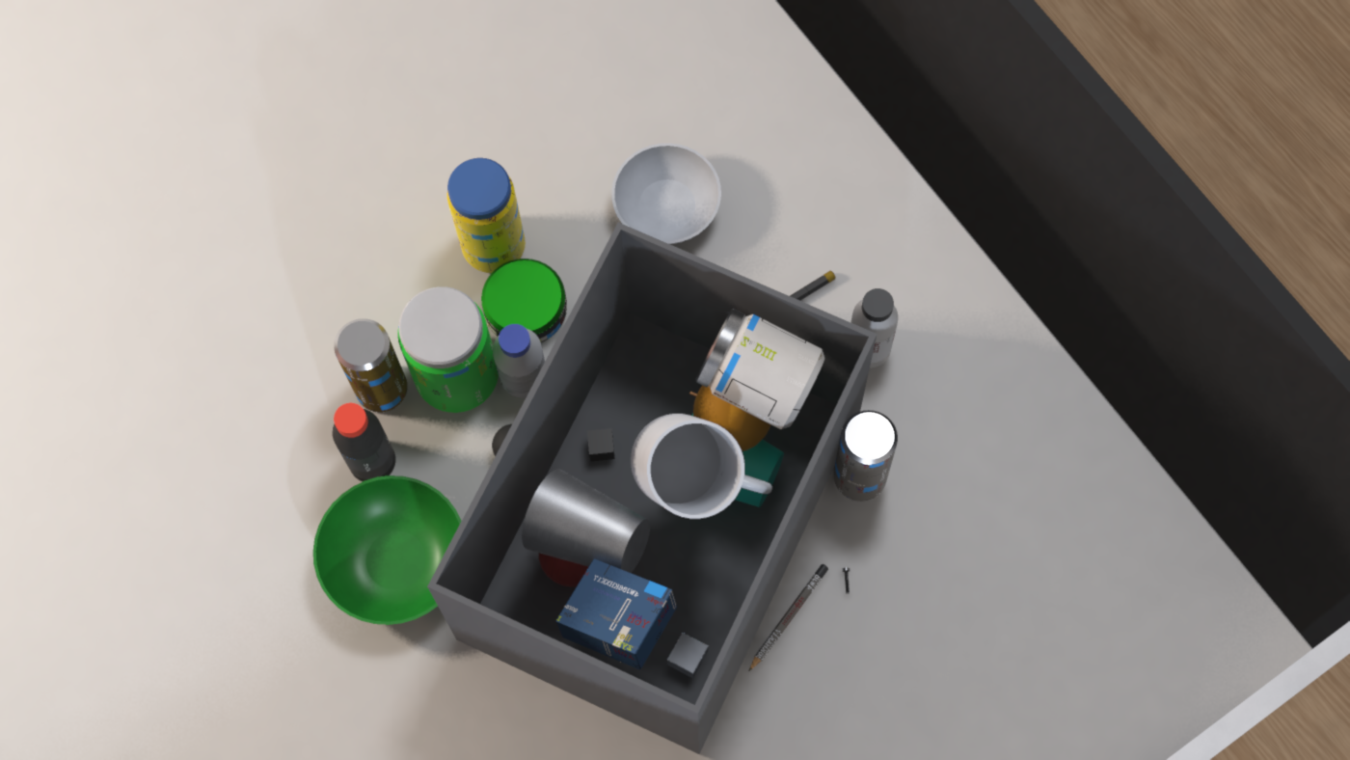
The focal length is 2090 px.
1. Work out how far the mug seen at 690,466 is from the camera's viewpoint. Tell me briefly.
The depth of the mug seen at 690,466 is 194 cm.
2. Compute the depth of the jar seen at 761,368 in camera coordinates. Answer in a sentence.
The jar seen at 761,368 lies at roughly 187 cm from the camera.
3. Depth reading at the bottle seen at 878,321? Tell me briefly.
The bottle seen at 878,321 sits 201 cm from the camera.
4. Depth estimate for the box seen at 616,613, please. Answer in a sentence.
The range from the camera to the box seen at 616,613 is 188 cm.
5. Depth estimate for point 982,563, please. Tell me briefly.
Along the camera's viewing axis, point 982,563 is 204 cm out.
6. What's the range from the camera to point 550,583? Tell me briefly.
The depth of point 550,583 is 204 cm.
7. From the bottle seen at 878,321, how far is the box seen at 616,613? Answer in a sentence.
The vector from the bottle seen at 878,321 to the box seen at 616,613 has a length of 39 cm.
